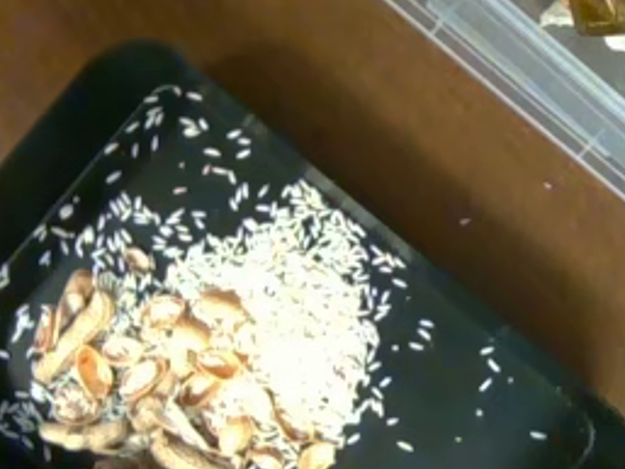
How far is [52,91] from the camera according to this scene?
1.246ft

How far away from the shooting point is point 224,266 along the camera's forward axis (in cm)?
35.9

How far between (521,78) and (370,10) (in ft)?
0.242

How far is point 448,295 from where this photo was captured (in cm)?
34.1

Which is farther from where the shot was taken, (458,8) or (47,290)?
(47,290)

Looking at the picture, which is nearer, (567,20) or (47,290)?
(567,20)

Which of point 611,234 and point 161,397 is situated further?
point 161,397

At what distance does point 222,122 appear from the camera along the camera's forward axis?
0.361 m

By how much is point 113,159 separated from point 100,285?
2.17 inches

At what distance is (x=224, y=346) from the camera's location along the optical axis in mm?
356

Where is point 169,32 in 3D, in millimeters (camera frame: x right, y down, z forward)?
(-61, -89, 372)

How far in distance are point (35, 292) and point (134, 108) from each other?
0.091 m

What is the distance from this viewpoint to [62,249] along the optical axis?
1.220ft

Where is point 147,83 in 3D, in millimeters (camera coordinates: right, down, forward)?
(-68, -65, 362)

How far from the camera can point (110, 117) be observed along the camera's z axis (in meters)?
0.363

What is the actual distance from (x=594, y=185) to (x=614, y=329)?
0.064 m

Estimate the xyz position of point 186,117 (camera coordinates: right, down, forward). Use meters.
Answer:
(-0.053, -0.051, 0.365)

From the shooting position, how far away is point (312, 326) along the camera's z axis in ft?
1.153

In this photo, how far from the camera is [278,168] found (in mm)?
357

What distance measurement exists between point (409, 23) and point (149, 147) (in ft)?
0.414

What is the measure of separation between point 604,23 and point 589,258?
0.334 ft
